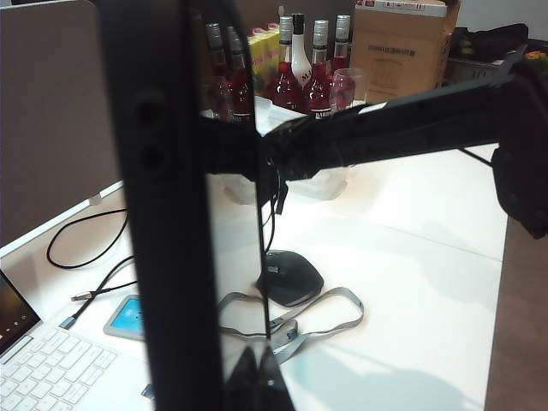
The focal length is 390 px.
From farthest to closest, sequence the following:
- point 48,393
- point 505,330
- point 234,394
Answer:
point 505,330 > point 48,393 > point 234,394

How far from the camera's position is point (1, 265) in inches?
23.88

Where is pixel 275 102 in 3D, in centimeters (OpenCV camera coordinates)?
(-1.5, -25.4, 94.6)

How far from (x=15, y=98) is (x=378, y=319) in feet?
1.968

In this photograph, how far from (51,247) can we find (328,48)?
2.355 feet

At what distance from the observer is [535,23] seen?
1.546 meters

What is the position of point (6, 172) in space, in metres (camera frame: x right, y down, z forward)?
(-0.409, -0.051, 0.581)

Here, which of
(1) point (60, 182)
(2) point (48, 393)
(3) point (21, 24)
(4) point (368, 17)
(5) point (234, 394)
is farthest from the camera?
(4) point (368, 17)

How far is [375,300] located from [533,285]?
1.421 meters

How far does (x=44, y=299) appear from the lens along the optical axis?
1.811ft

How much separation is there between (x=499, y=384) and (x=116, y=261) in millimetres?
1258

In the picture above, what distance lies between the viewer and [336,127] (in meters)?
0.407

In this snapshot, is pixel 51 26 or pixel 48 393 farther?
pixel 51 26

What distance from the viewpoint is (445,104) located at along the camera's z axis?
349 mm

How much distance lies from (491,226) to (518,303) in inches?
41.93

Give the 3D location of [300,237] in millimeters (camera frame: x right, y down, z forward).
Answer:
(32, 54, 670)

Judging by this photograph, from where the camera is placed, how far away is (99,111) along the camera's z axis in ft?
2.267

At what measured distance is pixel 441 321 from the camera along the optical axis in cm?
52.6

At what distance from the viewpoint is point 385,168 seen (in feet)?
2.899

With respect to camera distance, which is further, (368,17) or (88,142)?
(368,17)

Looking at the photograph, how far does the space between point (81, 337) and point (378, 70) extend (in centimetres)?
101.8

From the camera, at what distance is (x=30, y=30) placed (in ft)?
1.801
